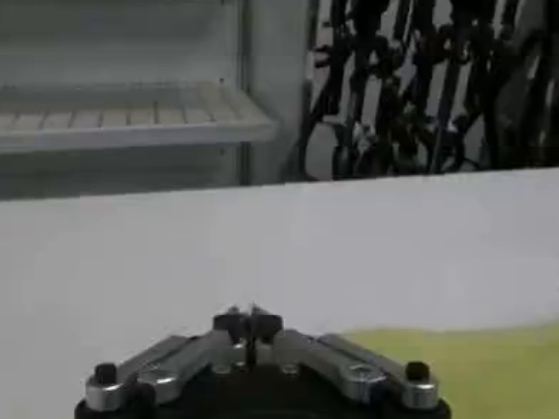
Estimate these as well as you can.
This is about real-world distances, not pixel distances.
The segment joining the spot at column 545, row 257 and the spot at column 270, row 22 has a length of seventy-three centimetres.
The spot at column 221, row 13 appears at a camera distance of one hundred nineteen centimetres.
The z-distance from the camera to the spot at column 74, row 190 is one hundred twenty-four centimetres.
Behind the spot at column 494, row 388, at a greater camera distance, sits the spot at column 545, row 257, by fifteen centimetres.
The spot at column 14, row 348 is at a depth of twenty-seven centimetres.
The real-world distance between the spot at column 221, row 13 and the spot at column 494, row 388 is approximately one hundred thirteen centimetres.
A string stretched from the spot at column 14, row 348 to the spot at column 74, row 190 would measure one hundred five centimetres.
